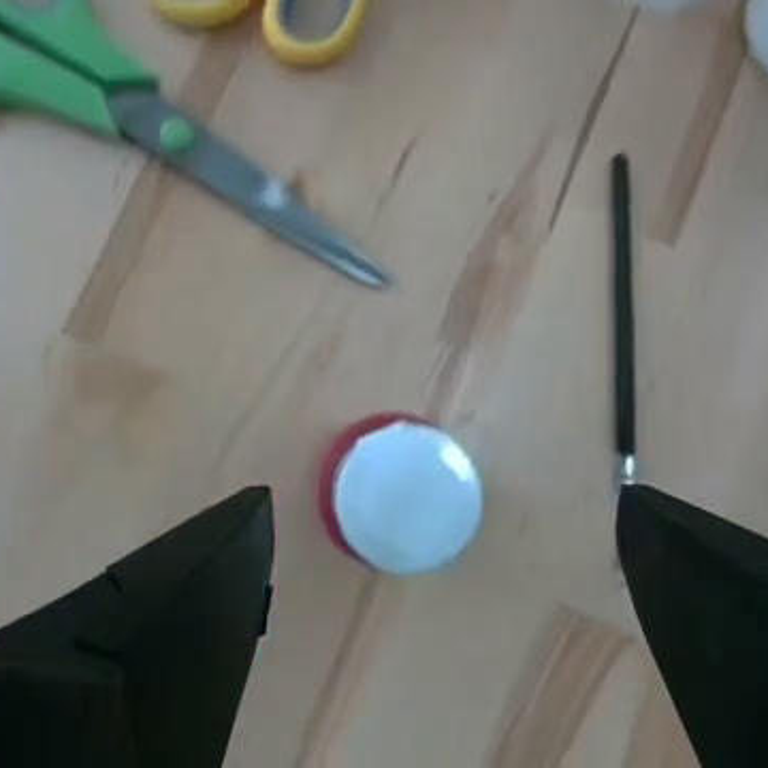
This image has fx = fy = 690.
Lining my fingers up with the thin brush seen at 624,299 takes a sideways move of 71mm right.
The forward distance from the fingertips along the gripper's pointing direction to the thin brush seen at 624,299 is 140mm.
